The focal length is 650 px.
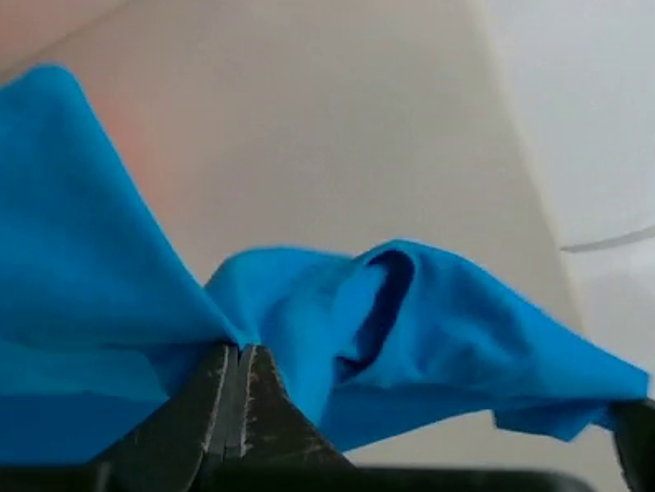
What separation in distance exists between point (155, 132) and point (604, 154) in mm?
601

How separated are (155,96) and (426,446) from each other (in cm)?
54.5

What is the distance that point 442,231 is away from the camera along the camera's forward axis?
74.3 cm

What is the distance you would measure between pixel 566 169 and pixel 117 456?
93.6 cm

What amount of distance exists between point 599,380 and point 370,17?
444 millimetres

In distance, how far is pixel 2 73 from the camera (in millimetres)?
767

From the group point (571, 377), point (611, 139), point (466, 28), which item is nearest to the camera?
point (571, 377)

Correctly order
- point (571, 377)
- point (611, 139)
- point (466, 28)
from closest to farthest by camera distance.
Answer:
point (571, 377)
point (466, 28)
point (611, 139)

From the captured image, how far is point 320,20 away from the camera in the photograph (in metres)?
0.721

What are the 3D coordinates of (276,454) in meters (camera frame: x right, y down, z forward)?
(-0.007, 0.027, 0.081)

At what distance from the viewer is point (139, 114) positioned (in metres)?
0.776

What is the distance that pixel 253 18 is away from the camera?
28.87 inches

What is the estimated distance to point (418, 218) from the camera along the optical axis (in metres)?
0.745

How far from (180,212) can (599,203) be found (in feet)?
1.878

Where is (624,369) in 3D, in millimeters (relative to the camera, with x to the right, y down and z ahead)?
(211, 88, 478)

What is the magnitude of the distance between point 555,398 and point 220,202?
18.34 inches

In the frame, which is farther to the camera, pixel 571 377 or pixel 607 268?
pixel 607 268

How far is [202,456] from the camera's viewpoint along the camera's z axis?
8.0cm

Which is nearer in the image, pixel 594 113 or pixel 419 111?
pixel 419 111

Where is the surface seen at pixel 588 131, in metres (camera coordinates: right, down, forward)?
(0.352, -0.155, 0.925)

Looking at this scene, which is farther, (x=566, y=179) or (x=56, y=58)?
(x=566, y=179)

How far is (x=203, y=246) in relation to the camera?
2.598 feet

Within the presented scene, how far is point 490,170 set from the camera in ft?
2.369
